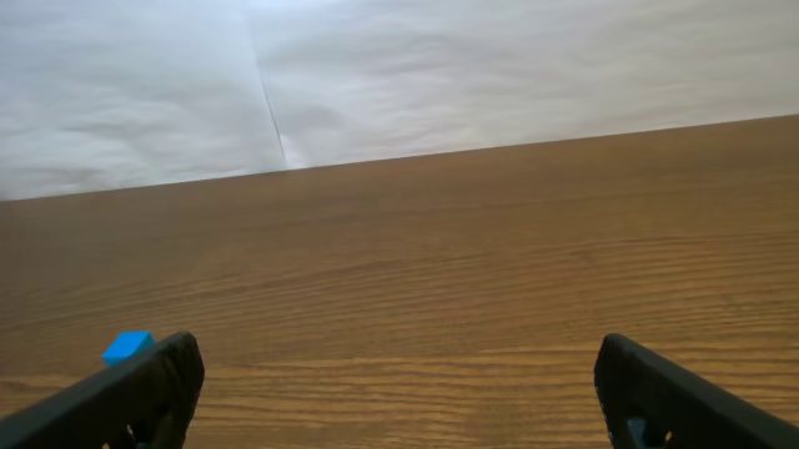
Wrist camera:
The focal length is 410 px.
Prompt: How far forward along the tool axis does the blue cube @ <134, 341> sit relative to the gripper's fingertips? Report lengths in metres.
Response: 0.173 m.

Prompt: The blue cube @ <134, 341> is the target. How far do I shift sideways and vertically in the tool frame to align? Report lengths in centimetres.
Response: Left by 22.1 cm, then down by 16.6 cm.

